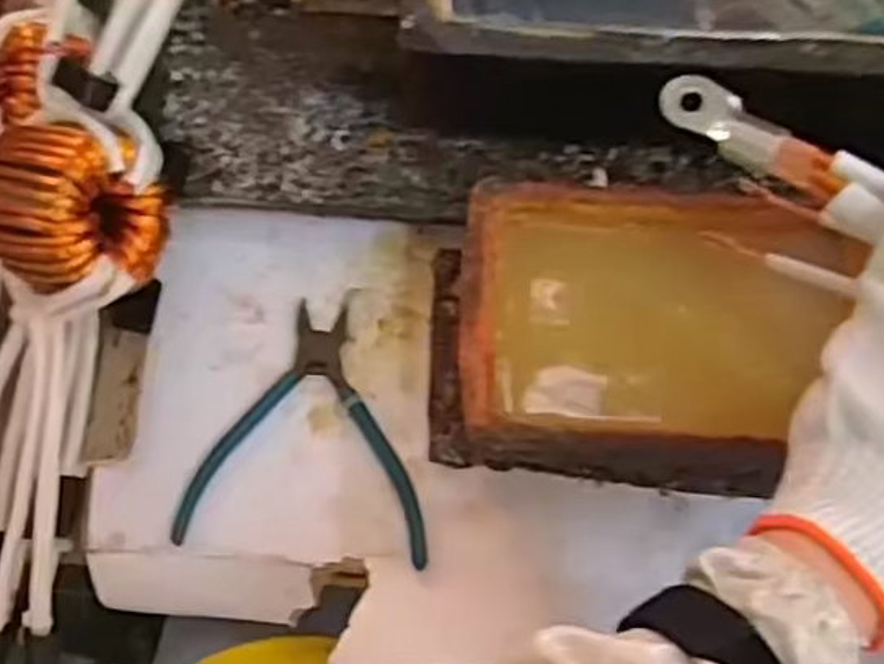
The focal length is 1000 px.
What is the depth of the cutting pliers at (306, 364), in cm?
51.8
